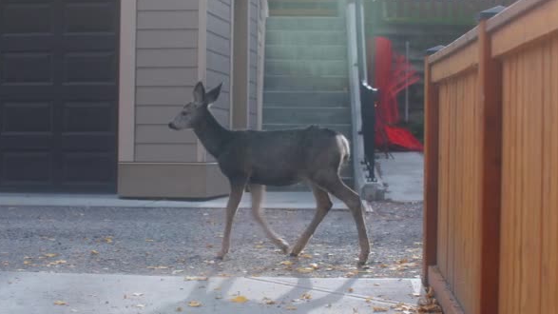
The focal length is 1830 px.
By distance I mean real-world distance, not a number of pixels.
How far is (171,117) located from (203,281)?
11.0 meters

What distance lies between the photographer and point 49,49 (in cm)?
2547

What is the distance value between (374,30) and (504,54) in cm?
2804

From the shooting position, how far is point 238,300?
11797mm

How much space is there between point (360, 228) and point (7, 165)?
1188 cm

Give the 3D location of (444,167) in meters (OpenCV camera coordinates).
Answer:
(1.03, 0.07, 11.42)

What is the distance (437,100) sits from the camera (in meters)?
12.2

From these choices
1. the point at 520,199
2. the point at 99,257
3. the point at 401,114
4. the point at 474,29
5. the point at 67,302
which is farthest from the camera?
the point at 401,114

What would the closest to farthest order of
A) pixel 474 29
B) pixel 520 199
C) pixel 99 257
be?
pixel 520 199, pixel 474 29, pixel 99 257

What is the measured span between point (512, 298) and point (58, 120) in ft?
60.7

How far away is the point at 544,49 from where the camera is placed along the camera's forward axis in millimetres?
6385

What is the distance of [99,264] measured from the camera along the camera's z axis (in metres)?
14.9

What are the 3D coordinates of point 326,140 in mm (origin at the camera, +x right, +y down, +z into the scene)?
(392, -137, 15109)

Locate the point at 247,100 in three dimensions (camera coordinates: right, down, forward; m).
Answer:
(-0.48, -0.86, 27.95)

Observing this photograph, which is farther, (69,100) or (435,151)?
(69,100)

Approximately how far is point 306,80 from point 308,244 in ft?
46.0

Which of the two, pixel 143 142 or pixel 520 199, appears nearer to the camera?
pixel 520 199

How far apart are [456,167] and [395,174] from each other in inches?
680

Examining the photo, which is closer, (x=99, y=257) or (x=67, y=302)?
(x=67, y=302)

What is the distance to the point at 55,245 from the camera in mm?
16832

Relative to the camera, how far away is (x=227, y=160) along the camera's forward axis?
51.3ft

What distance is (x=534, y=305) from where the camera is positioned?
6616 millimetres

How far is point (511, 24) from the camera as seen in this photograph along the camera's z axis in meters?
7.17
